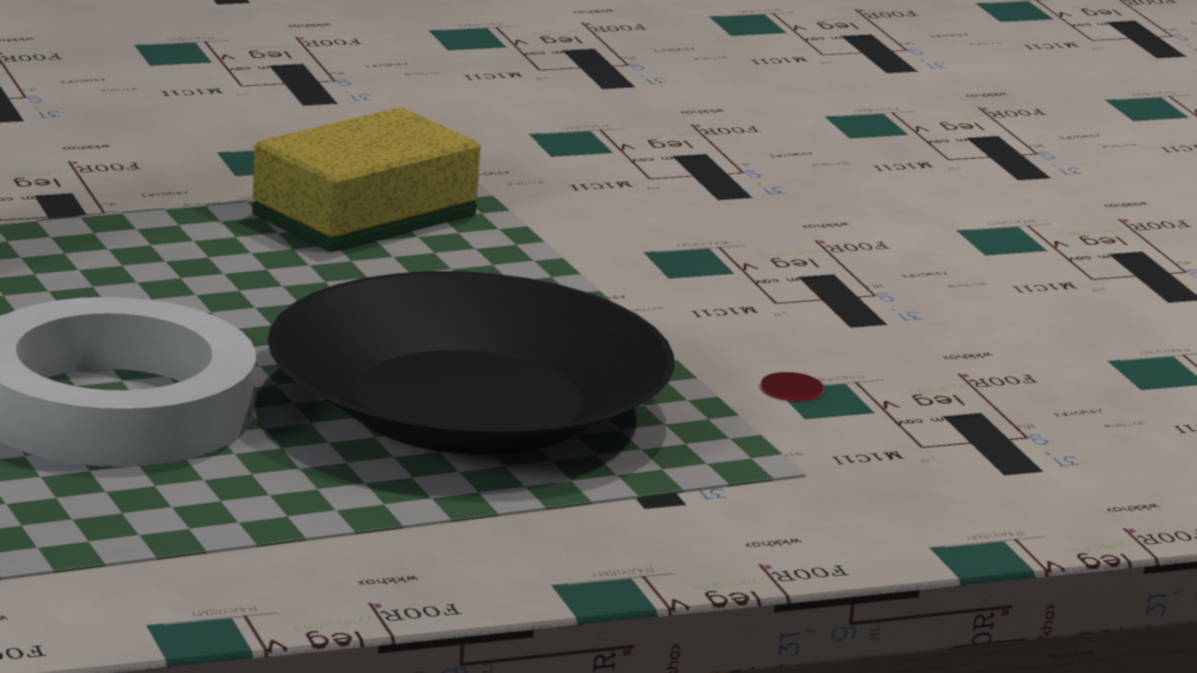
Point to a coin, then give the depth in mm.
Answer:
(792, 386), 1690 mm

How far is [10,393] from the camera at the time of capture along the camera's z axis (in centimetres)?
157.7

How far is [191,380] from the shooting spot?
159.5 cm

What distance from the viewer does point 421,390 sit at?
5.421 ft

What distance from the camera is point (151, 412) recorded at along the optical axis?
5.152 feet

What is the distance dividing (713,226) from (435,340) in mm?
206

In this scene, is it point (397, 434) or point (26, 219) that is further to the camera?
point (26, 219)

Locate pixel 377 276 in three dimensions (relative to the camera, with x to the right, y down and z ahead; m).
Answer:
(-0.091, -0.025, 1.706)

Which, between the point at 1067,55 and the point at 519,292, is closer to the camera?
the point at 519,292

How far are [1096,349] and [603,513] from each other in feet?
0.936

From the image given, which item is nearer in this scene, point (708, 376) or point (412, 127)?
point (708, 376)

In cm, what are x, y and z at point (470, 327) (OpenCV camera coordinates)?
(-5.2, -0.4, 170.1)

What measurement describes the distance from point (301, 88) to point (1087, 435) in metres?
0.489

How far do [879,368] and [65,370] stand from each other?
1.096 ft

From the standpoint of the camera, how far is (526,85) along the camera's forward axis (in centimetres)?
201.3

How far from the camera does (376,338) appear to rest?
1.685m

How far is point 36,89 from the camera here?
1959mm

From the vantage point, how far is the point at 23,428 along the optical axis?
1.578 m
